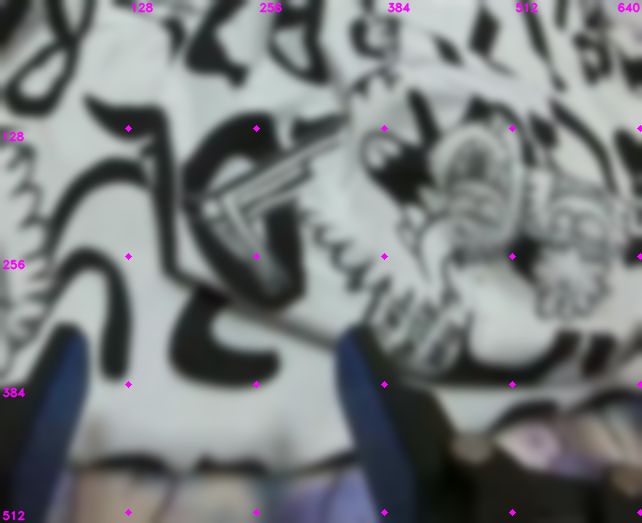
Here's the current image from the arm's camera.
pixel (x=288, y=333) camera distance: 21.1 centimetres.
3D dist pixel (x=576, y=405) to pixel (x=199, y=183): 20.7 centimetres.
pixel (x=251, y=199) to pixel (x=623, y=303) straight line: 16.6 centimetres.
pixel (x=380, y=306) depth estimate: 21.5 centimetres.
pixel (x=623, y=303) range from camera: 20.4 centimetres.
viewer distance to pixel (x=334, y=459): 20.8 centimetres.
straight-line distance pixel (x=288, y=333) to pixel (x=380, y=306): 3.7 centimetres.
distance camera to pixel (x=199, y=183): 24.4 centimetres.
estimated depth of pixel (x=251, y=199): 24.5 centimetres.
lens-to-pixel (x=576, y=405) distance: 24.5 centimetres.
